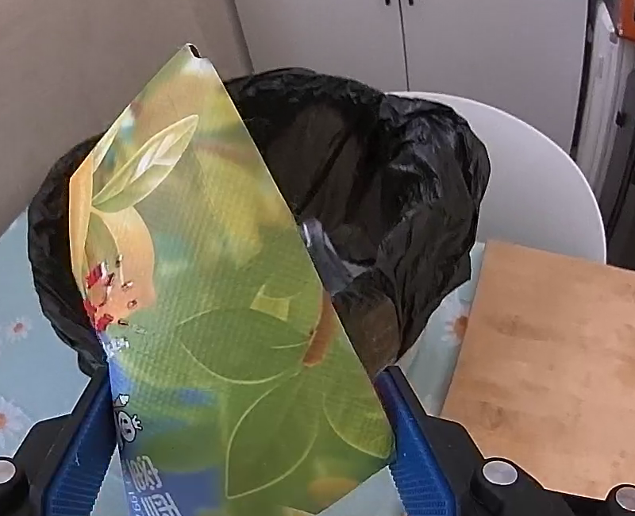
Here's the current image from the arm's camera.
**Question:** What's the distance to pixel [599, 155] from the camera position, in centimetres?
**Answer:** 104.7 cm.

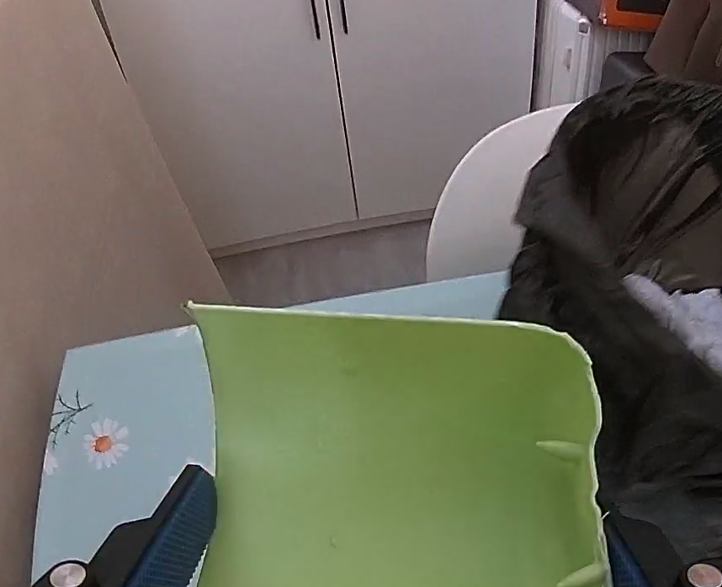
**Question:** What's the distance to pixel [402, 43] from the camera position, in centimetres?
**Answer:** 112.5 cm.

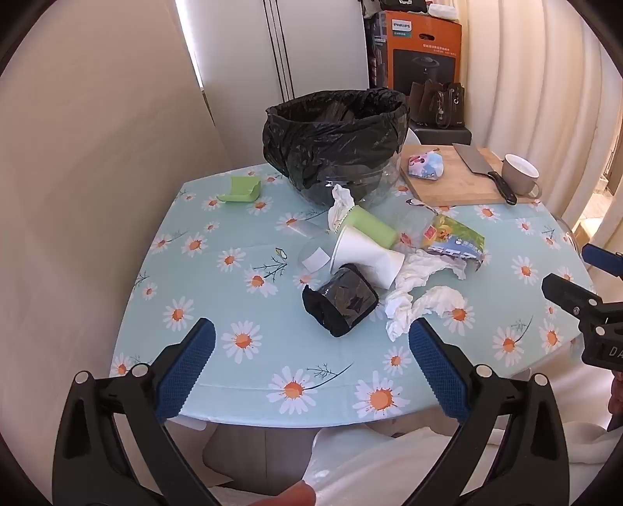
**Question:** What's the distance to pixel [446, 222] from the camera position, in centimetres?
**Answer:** 35.8 cm.

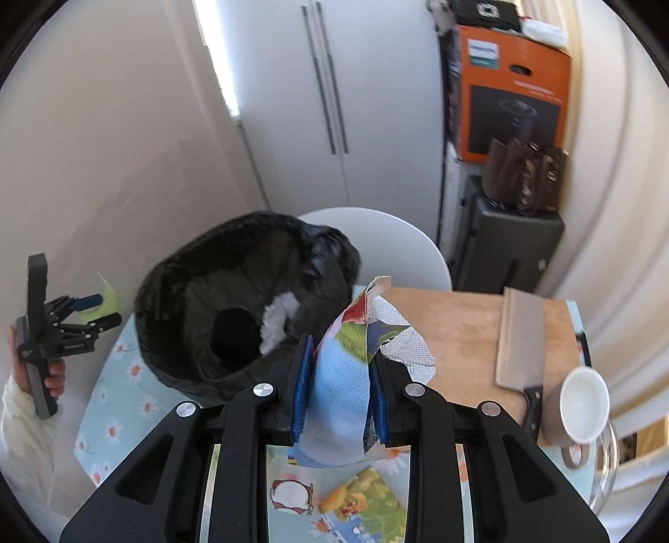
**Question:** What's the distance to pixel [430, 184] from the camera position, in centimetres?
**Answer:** 117.2 cm.

